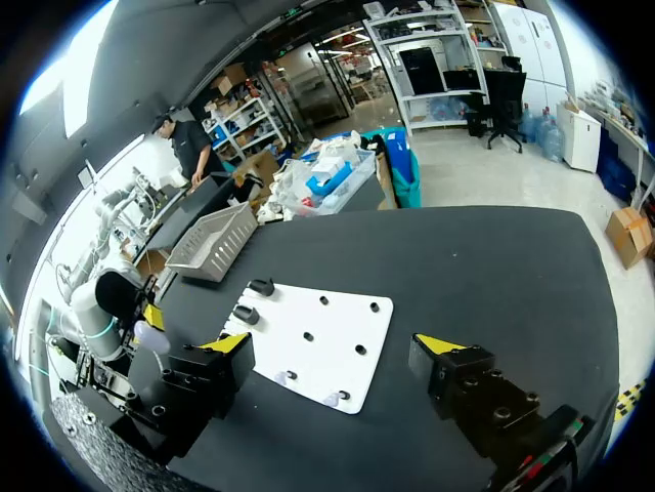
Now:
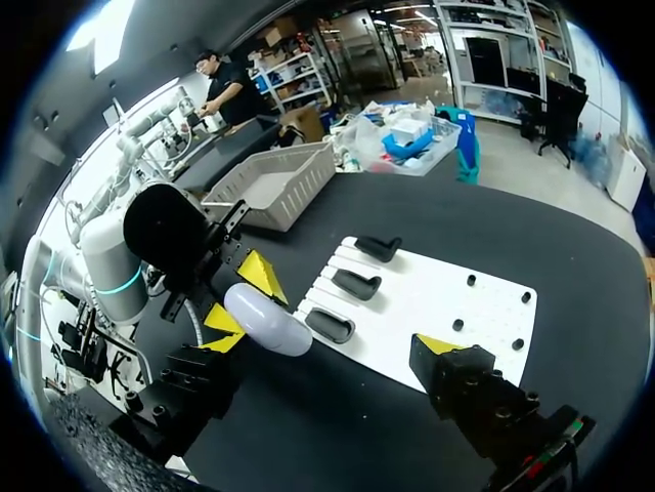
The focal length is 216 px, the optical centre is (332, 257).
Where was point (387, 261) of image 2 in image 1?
[269, 295]
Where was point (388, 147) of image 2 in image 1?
[312, 188]
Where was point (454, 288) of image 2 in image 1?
[311, 308]
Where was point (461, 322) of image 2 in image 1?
[308, 334]
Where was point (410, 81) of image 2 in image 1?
[362, 106]
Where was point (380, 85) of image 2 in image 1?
[332, 116]
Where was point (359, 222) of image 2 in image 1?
[262, 267]
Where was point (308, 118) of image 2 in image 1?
[265, 163]
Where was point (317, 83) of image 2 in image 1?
[270, 126]
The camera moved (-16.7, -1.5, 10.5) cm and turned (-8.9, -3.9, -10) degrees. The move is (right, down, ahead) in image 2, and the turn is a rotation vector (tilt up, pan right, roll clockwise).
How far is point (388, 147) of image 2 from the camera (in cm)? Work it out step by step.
Same point in image 1: (312, 188)
Lens distortion: too large to triangulate
Depth ≈ 66.8 cm
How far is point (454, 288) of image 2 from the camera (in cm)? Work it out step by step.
Same point in image 1: (311, 308)
Lens distortion: too large to triangulate
Depth ≈ 23.1 cm
